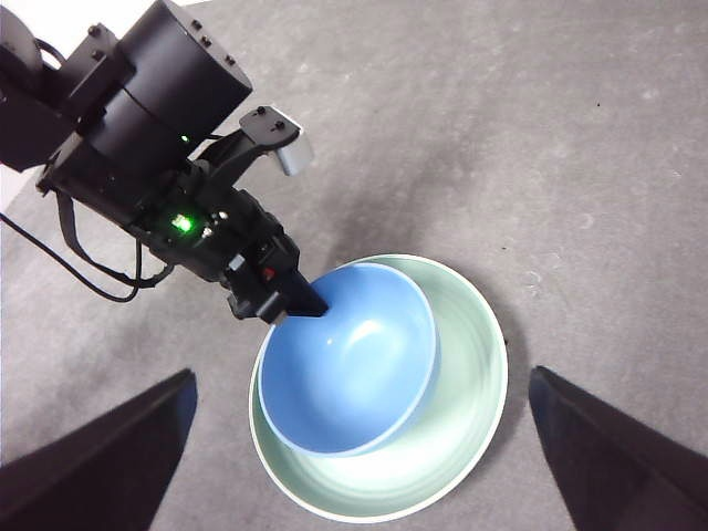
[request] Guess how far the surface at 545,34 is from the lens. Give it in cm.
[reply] 51.8 cm
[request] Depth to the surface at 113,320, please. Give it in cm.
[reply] 53.1 cm
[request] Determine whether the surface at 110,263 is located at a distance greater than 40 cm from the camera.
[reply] yes
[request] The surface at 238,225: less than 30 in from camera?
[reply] yes
